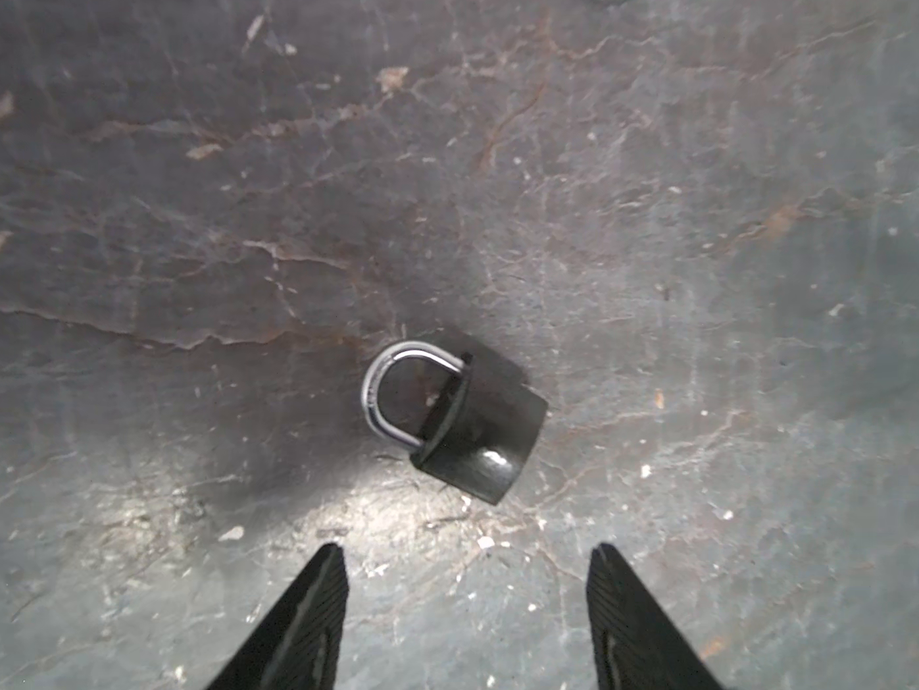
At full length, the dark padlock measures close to 4.9cm.
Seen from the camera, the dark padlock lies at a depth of 11.7cm.
